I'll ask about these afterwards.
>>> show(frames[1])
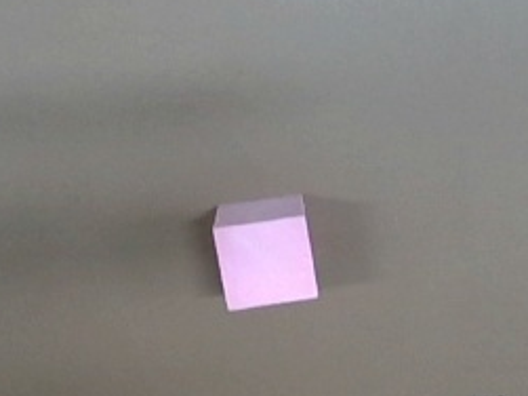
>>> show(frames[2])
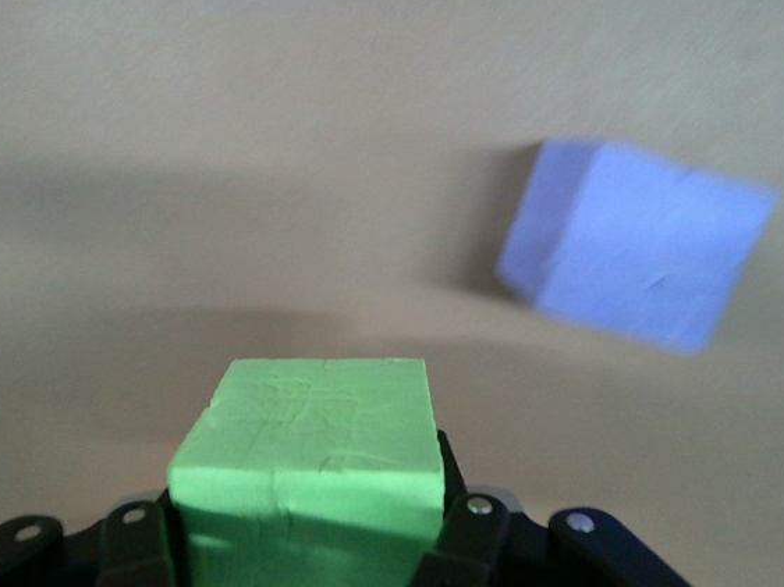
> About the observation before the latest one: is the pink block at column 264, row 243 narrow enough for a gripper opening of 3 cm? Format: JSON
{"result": false}
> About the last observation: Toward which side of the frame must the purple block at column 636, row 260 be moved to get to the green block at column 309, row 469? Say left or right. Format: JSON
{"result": "left"}
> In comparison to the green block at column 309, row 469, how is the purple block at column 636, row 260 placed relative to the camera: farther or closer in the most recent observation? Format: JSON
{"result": "farther"}
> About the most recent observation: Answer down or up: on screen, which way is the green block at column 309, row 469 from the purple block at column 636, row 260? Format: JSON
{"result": "down"}
